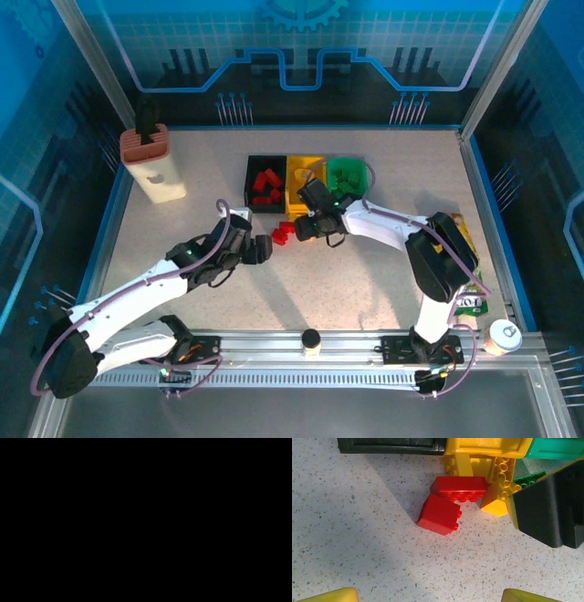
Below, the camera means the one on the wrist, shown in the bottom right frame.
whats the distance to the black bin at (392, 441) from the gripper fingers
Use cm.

18.1 centimeters

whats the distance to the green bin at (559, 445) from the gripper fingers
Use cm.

30.4 centimeters

